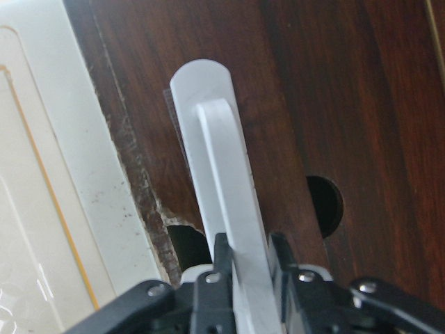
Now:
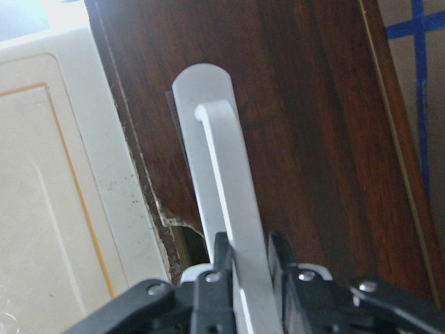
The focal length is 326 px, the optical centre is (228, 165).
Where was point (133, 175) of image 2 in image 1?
[123, 183]
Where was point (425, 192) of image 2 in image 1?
out of view
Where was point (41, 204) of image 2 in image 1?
[10, 223]
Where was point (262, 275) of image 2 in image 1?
moved
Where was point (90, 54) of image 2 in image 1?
[61, 26]
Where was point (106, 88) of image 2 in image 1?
[84, 70]
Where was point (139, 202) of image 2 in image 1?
[133, 215]
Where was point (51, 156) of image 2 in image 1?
[18, 161]
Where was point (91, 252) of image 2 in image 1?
[76, 279]
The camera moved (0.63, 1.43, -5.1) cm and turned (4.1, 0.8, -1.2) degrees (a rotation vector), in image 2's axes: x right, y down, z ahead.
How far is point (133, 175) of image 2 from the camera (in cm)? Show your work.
Match in image 1: (123, 183)
Lens distortion: small
Corrected for the turn = (123, 183) rotated by (-4.1, -0.8, 1.2) degrees = (117, 204)
Shift in y = 204 − 175 = 29 px
Pixels from centre = 204 − 165 = 39 px
Depth = (focal length × move down − pixels from centre × move ahead) / shift = (326 × 1.43 − 39 × (-5.1)) / 29 = (466.18 − (-198.9)) / 29 = 665.08 / 29 = 22.9 cm
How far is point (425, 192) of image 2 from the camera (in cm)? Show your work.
Match in image 1: out of view, so can't triangulate
Depth ≈ 25.3 cm
